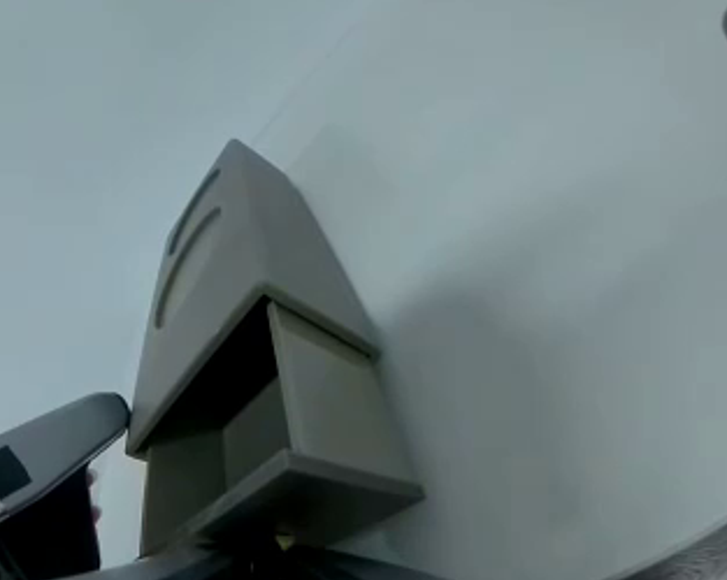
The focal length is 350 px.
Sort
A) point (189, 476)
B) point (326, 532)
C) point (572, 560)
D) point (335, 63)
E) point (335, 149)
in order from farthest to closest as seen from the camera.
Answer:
1. point (335, 63)
2. point (335, 149)
3. point (189, 476)
4. point (326, 532)
5. point (572, 560)

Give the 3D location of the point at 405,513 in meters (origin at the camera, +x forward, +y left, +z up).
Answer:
(0.097, -0.016, -0.069)

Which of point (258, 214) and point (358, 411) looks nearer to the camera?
point (358, 411)

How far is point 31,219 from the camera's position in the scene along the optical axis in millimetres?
467

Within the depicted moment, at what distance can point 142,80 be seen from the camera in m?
0.434

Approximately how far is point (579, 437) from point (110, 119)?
64.0 cm

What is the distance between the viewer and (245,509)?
0.080 m

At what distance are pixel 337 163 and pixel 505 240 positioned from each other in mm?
173

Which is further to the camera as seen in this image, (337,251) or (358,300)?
(337,251)

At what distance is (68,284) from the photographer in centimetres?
55.8

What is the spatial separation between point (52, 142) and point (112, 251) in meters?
0.221

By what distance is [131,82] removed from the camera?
43.0cm

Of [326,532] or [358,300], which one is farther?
[358,300]

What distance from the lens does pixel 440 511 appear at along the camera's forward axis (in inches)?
3.60

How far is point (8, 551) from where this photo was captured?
0.073m

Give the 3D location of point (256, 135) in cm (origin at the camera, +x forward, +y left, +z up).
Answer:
(53.8, 15.8, 24.9)

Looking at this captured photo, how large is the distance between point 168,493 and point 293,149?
0.349 meters

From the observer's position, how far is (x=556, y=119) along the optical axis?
14.7cm

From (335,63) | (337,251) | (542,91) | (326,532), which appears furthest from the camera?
(335,63)

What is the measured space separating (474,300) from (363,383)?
50mm

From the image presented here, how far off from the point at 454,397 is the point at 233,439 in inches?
4.42

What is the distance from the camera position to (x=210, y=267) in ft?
0.478

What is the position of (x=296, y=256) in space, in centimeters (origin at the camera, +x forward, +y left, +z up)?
(14.9, 2.8, 1.5)
